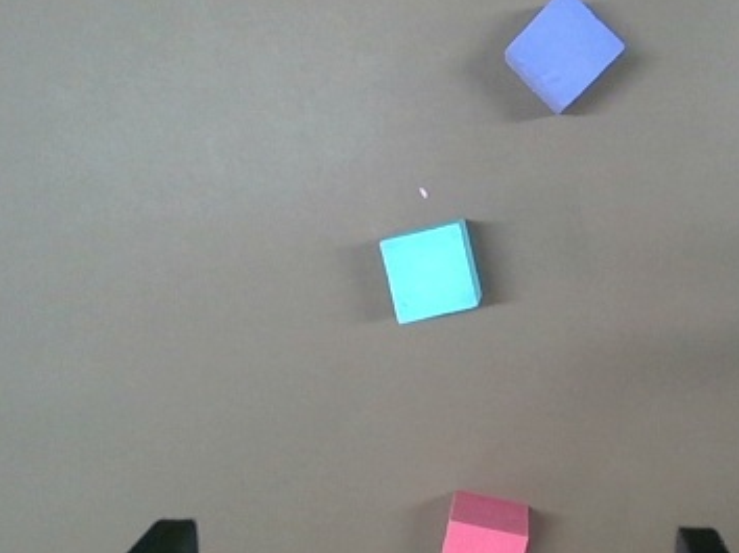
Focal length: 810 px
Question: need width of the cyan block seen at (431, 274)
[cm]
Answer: 6.7 cm

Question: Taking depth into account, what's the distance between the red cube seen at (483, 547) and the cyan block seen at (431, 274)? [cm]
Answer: 21.1 cm

